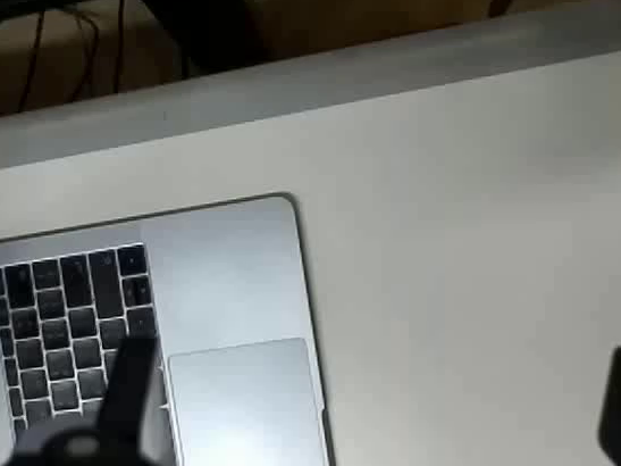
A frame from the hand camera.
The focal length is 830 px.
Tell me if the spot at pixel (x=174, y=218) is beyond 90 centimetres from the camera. No.
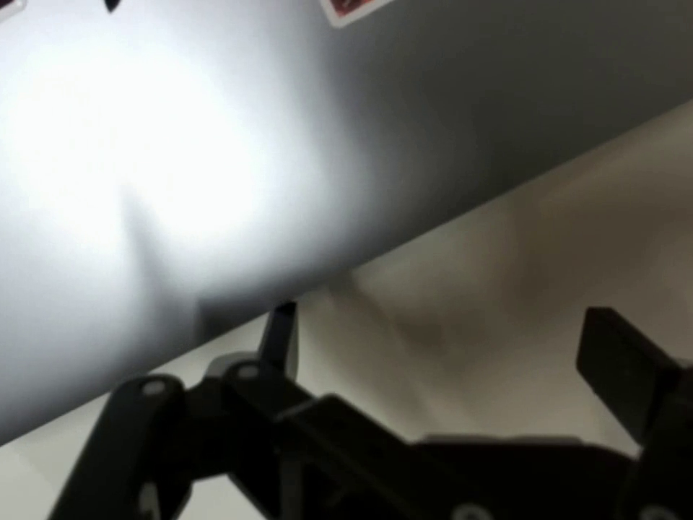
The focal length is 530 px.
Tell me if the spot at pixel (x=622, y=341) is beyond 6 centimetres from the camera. Yes.
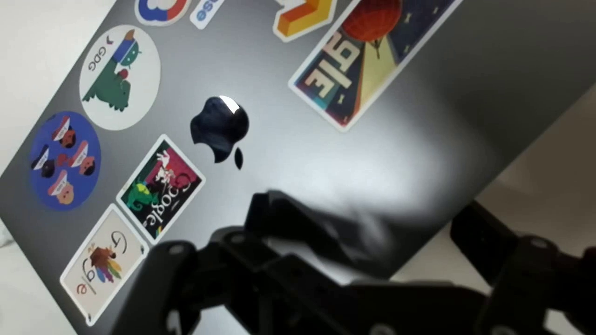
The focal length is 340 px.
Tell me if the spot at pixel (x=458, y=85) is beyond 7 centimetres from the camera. Yes.
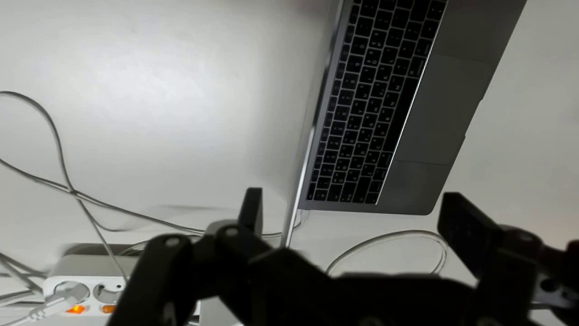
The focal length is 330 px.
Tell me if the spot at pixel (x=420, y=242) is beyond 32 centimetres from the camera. Yes.
